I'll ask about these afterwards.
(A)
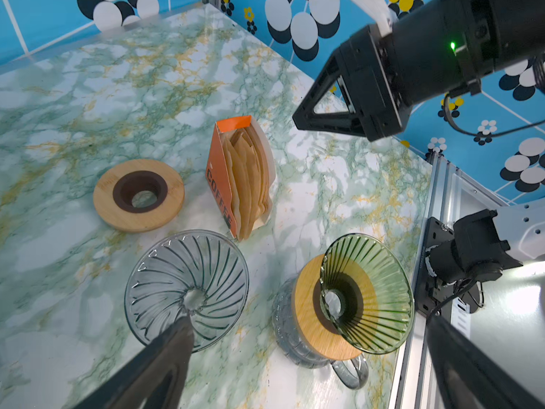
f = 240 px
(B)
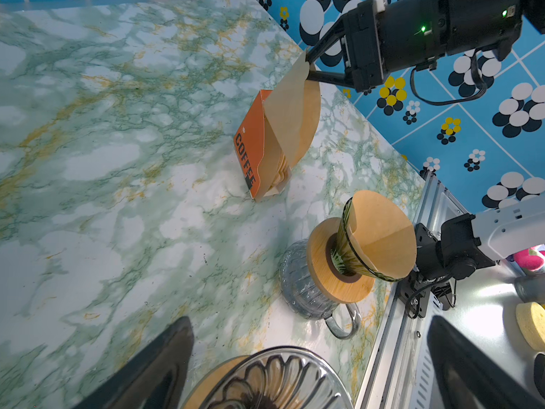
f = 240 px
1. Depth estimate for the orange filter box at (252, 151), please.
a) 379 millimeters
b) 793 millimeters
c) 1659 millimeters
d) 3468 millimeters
a
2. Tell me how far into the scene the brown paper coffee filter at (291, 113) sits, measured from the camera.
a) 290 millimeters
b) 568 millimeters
a
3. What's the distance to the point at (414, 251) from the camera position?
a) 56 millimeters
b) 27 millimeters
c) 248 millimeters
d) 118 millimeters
c
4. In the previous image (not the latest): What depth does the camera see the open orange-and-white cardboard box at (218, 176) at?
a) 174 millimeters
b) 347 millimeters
b
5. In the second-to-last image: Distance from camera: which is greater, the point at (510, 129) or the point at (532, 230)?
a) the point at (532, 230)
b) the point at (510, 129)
b
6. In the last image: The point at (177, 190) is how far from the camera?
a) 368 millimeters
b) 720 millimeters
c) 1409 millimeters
a
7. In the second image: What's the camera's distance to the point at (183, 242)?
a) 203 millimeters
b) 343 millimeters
b
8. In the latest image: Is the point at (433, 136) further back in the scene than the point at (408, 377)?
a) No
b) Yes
b
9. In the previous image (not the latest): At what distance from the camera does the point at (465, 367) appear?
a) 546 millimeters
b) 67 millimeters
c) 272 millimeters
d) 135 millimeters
b
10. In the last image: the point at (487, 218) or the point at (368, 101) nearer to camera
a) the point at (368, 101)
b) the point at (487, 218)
b
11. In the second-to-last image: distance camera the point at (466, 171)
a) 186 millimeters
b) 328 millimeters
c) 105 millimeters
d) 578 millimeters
d
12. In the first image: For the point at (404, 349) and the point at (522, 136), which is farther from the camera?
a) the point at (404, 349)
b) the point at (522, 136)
b
